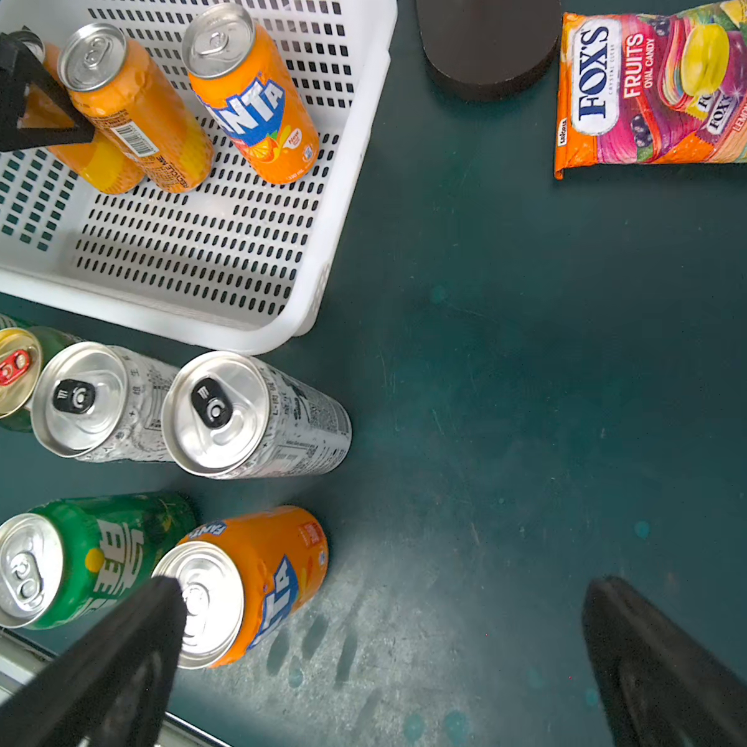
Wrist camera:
Please report the left/right offset of the Fanta can @ (257, 103) from the gripper. Use cm. Answer in JSON. Count right as positive.
Answer:
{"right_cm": -8.6}
In the gripper's frame of reference, is the Fanta can @ (257, 103) up or down from the jaws' axis, and how much, in cm? Answer in JSON. Positive means up.
Answer:
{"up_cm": 11.1}
How far from the camera would you say the Fanta can @ (257, 103) is, in cm? Answer in JSON.
Answer:
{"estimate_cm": 29.8}
